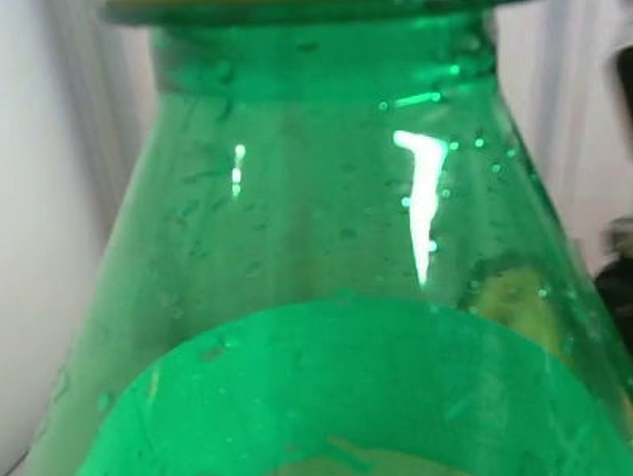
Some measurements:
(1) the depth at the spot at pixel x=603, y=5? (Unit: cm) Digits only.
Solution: 57.4
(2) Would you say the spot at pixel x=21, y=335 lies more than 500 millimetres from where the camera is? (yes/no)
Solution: Yes.
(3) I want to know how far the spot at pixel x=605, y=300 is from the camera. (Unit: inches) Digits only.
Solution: 7.6
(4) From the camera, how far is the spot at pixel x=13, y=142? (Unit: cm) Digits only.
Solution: 76.7
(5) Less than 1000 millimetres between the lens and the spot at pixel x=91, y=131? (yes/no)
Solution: Yes.
